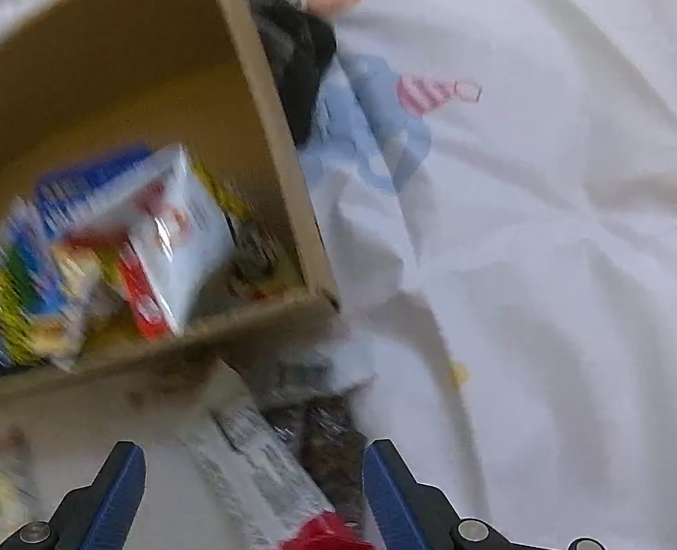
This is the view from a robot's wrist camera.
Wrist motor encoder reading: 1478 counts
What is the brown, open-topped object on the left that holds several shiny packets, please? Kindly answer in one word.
Box
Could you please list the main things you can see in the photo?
Cardboard box, wrapped packets, white cloth, gripper fingers
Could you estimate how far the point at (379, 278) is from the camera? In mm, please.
~198 mm.
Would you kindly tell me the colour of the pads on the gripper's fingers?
Blue
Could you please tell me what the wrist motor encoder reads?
1478 counts
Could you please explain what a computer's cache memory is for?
It keeps frequently used data close at hand so the computer can get to it more quickly.
